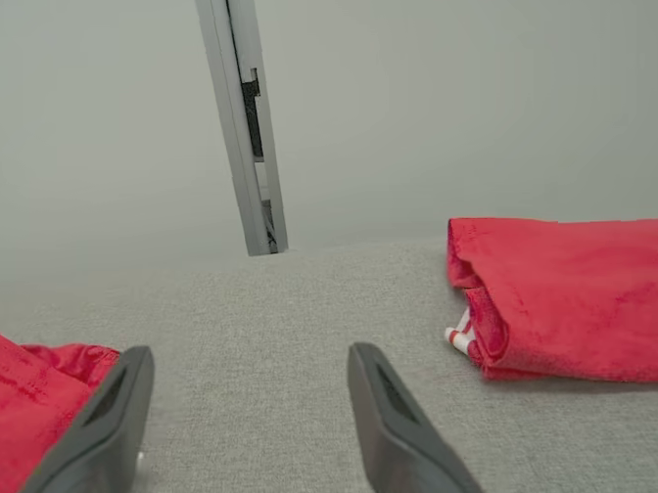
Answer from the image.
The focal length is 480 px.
Please estimate how far the spot at column 444, row 396 lies from the spot at column 343, row 254.
Options: 39 in | 8 in | 18 in | 4 in
-> 8 in
Please estimate how far the spot at column 196, row 419 lies from the spot at column 184, row 120.
Options: 65 in | 116 in | 21 in | 37 in
-> 21 in
Please estimate how far the spot at column 520, row 7 lies from the spot at column 342, row 461.
Options: 24 in | 53 in | 11 in
-> 24 in
